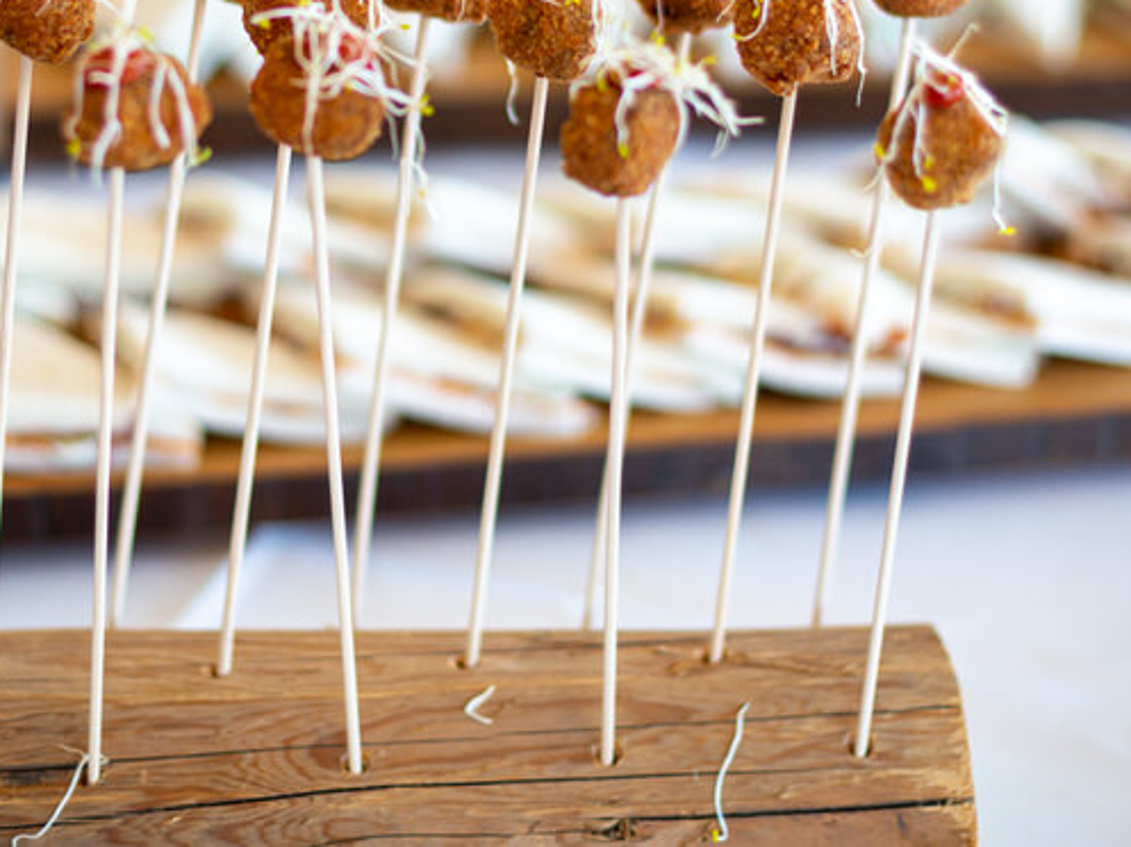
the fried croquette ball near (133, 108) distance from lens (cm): 63.8
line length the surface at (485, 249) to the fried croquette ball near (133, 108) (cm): 27.6
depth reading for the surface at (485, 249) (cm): 89.8
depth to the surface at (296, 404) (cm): 81.7
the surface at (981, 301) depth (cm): 86.0
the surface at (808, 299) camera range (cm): 85.3
